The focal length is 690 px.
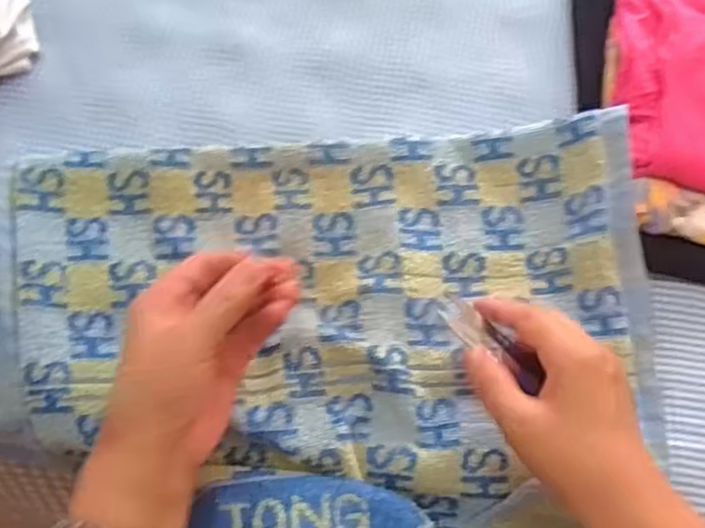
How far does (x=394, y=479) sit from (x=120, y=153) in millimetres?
279

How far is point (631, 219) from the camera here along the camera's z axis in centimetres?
44.5

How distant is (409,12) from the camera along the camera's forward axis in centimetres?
55.1

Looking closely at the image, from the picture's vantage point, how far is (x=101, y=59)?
521mm

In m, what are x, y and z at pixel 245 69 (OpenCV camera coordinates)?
(-0.080, -0.140, 0.530)

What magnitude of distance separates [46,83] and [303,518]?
35.6 centimetres

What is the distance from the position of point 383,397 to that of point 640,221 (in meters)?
0.200

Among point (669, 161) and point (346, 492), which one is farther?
point (669, 161)

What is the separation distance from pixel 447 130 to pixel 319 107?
0.094 metres

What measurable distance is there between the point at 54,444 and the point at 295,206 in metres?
0.214

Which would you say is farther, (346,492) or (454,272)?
(454,272)

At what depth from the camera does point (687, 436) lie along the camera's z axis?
42.4 cm

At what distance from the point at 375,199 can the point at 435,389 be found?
0.442 feet

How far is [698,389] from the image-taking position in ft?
1.430

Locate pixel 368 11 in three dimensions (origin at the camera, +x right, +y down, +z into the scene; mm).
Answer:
(12, -188, 553)

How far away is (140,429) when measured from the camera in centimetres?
33.1

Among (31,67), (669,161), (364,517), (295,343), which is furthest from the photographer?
(31,67)

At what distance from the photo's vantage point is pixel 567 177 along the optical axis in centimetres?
46.6

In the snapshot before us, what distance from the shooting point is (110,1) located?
0.547 meters

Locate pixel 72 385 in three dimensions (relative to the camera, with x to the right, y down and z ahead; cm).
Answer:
(-16.8, 7.5, 40.5)

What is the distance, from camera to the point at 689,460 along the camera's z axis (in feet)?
1.375

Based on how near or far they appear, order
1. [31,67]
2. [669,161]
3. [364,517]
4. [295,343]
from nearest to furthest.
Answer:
1. [364,517]
2. [295,343]
3. [669,161]
4. [31,67]
